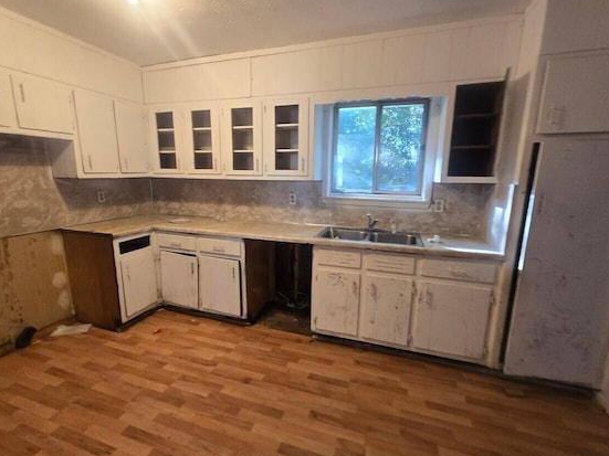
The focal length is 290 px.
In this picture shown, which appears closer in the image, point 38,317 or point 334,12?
point 334,12

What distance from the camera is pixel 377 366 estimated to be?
2.23 meters

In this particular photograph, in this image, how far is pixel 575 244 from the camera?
189cm

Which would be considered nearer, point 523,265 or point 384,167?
point 523,265

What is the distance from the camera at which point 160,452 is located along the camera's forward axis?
1457 millimetres

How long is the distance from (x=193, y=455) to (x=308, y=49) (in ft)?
9.73

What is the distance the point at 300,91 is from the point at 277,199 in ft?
3.53

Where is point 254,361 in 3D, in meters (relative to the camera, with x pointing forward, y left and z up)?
(2.21, 0.40, -1.05)

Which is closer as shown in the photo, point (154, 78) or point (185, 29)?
point (185, 29)

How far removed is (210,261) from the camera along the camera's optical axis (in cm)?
268

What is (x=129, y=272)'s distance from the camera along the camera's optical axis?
8.39 feet

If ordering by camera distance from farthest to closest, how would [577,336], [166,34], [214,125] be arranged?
[214,125], [166,34], [577,336]

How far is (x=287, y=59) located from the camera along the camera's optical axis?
8.37 feet

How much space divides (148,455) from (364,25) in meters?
3.08

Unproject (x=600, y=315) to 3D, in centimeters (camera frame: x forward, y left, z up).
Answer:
(191, -185, -55)

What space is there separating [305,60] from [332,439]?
279 centimetres

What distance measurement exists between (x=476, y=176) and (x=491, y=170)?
0.31ft

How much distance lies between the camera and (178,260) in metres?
2.79

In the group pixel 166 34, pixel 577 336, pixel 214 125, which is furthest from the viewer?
pixel 214 125

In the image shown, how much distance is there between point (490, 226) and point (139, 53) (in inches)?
136

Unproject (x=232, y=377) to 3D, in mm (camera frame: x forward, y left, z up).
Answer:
(2035, 525, -1078)

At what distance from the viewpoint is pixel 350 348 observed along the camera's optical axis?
2450 mm

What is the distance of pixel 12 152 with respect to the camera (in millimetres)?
2203
